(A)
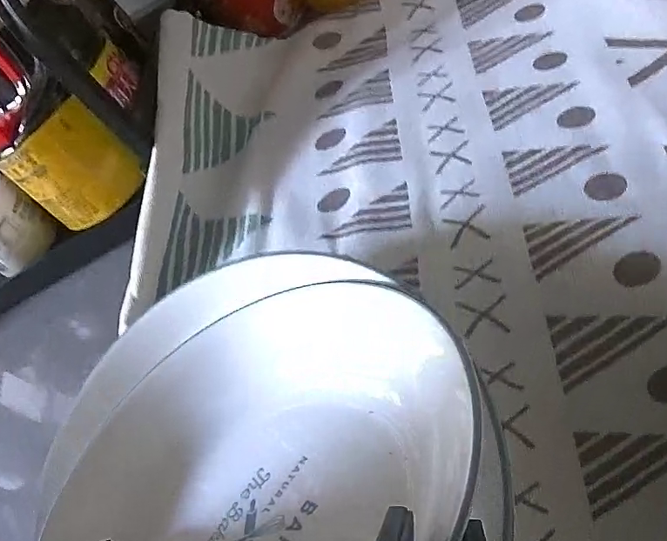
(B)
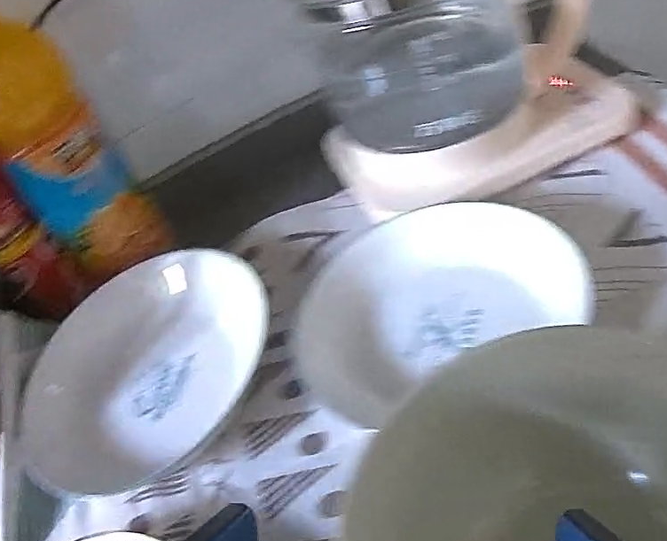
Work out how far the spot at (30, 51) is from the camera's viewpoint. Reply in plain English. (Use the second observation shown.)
Its depth is about 41.0 centimetres.
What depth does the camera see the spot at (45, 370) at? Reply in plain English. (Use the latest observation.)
I'd say 46.3 centimetres.
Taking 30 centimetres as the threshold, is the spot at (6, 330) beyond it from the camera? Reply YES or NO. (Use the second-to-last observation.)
YES
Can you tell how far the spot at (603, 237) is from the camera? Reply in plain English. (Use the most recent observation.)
Close to 40.1 centimetres.
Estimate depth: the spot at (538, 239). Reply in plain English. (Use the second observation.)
About 38.4 centimetres from the camera.
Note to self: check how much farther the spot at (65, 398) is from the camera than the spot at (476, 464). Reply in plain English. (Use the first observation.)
Looks like 22.3 centimetres.
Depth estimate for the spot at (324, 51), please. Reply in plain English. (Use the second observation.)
42.4 centimetres from the camera.
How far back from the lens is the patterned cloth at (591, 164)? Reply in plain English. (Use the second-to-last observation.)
Somewhere near 25.7 centimetres.
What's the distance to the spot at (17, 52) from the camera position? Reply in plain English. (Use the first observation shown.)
Close to 31.0 centimetres.
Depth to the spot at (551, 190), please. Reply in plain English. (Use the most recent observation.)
It's 44.5 centimetres away.
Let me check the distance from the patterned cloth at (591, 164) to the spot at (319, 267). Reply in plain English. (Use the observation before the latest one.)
Roughly 13.3 centimetres in a straight line.
